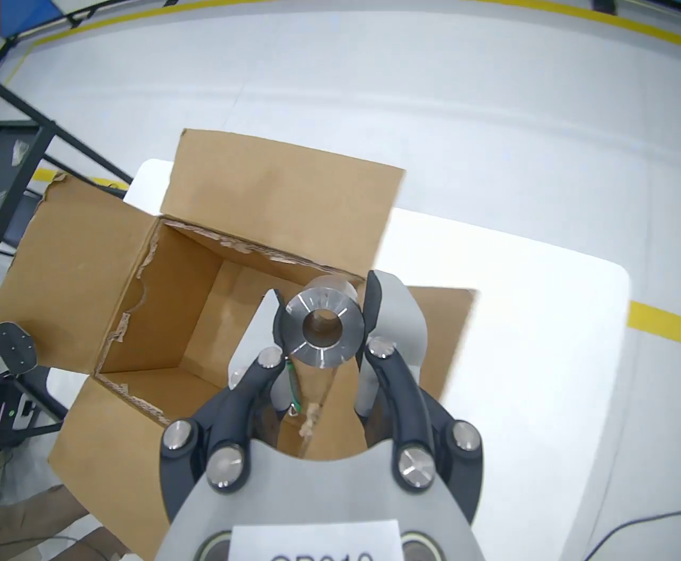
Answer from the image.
Estimate depth: pixel (507, 137). Answer in centimetres.
=> about 110cm
Report the point-to-point distance between pixel (481, 372) and pixel (579, 286). Answer in centimetres.
=> about 20cm
Is pixel (313, 64) farther from the camera than pixel (579, 286), or is it the other way around?
=> pixel (313, 64)
